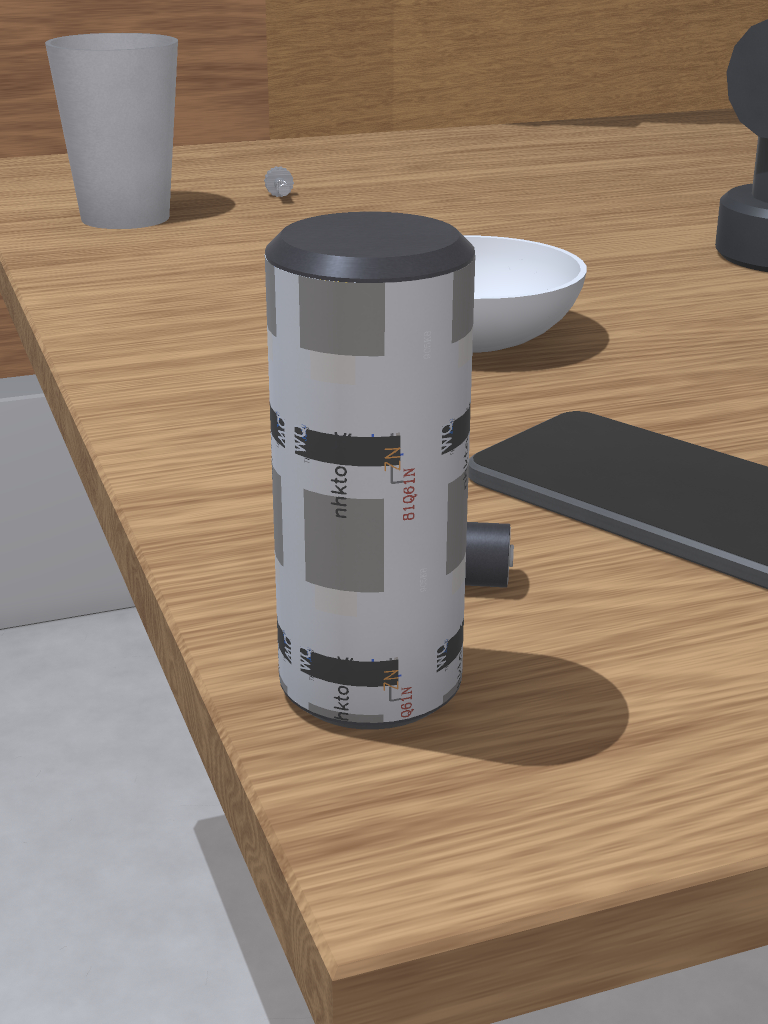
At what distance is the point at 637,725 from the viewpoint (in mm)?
399

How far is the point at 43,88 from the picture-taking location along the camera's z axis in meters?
2.39

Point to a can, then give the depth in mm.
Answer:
(370, 461), 358 mm

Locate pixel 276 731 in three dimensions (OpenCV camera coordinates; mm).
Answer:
(-30, 61, 396)

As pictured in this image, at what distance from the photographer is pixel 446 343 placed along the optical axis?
1.156 ft

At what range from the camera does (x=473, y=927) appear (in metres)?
0.33

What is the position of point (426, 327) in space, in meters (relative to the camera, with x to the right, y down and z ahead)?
(0.010, -0.045, 0.346)

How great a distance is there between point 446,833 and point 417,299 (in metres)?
0.13

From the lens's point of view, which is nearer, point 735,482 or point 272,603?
point 272,603

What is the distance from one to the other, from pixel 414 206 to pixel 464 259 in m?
0.61

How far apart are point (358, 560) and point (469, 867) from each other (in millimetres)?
82

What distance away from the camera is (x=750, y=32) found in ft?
2.53

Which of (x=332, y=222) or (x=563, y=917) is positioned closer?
(x=563, y=917)

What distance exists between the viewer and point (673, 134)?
3.823ft

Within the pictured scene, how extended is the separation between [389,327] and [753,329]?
1.367 ft

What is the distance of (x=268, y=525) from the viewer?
0.51 m

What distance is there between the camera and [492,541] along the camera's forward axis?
460 mm

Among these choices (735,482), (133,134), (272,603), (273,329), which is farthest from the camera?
(133,134)
